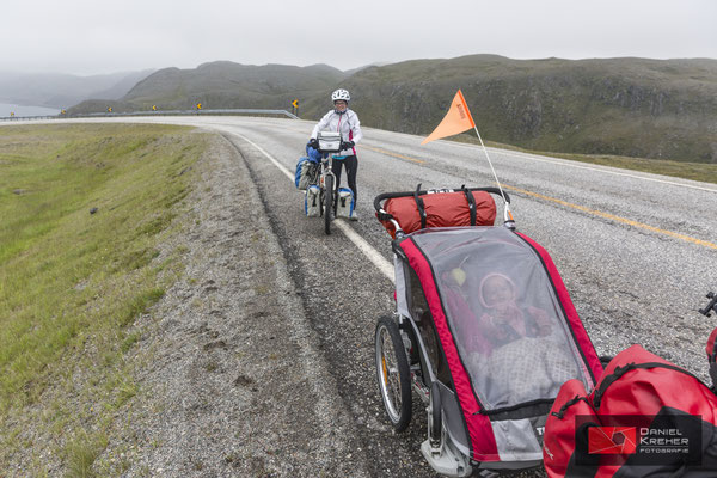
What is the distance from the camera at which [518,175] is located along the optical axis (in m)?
10.8

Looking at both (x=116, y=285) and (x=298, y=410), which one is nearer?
(x=298, y=410)

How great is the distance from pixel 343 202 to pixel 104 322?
3.72 meters

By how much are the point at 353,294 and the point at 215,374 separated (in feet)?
5.32

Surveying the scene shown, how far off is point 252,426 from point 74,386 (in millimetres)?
2605

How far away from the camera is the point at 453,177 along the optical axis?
1037 cm

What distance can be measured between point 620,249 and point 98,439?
6292 mm

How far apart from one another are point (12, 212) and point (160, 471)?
1927 cm

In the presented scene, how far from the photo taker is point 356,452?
258cm

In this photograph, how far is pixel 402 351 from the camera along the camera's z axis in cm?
259

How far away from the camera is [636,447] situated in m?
1.38

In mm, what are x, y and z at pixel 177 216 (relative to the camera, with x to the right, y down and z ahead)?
(-4091, -500, 9094)

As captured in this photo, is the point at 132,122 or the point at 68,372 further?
the point at 132,122

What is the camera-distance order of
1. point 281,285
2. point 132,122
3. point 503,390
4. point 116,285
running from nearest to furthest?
point 503,390 → point 281,285 → point 116,285 → point 132,122

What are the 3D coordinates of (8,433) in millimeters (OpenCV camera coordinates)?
(-3488, 1938, 4016)

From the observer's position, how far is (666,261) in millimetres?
5133

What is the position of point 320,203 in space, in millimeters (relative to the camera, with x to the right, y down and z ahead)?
(-628, -588, 6715)

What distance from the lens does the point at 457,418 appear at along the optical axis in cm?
215

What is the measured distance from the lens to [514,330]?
2.35 meters

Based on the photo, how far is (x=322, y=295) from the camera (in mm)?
4465

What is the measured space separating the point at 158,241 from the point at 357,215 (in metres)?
4.00

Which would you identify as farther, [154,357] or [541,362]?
[154,357]

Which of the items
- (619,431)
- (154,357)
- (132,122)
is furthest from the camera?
(132,122)
